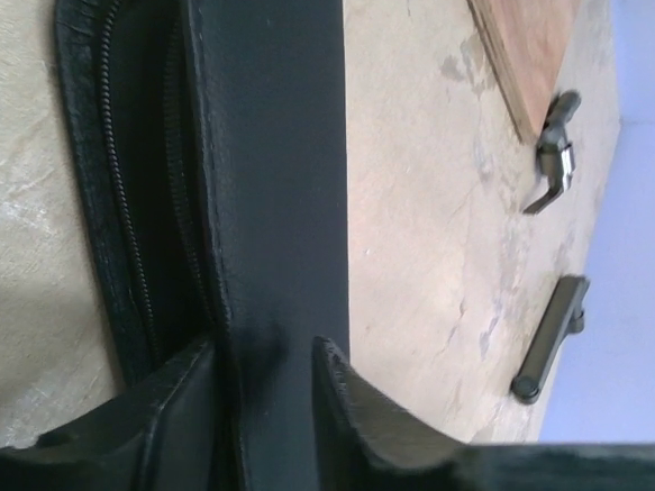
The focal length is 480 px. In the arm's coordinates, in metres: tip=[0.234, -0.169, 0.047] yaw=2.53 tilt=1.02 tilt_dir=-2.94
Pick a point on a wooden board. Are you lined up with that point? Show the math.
Wooden board: pixel (526, 20)
Going straight down, the gripper lands at: (257, 342)
Gap right in the image ≈ 0.286 m
Gap up in the image ≈ 0.164 m
Image right, in the arm's axes = (cos(yaw), sin(yaw)) = (cos(2.53), sin(2.53)) = (-0.819, 0.574)
Image up, in the arm's axes = (-sin(yaw), cos(yaw)) = (-0.574, -0.819)
Move = gap right · image right + gap up · image up = 0.286 · (-0.819, 0.574) + 0.164 · (-0.574, -0.819) = (-0.328, 0.030) m
New position = tip + move = (0.234, -0.169) + (-0.328, 0.030) = (-0.094, -0.139) m
Distance to move = √((-0.328)² + 0.030²) = 0.329 m
Lined up (within 0.02 m)? 0.329 ≥ 0.02, so no
